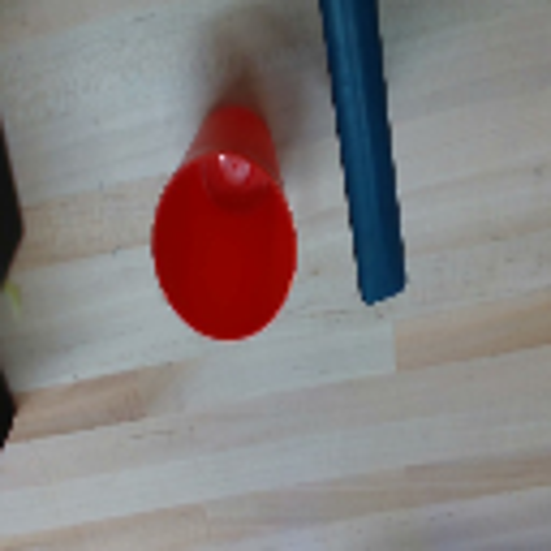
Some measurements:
Quick one: depth of the spot at (6, 393)?
1: 0.372 meters 2: 0.649 meters
1
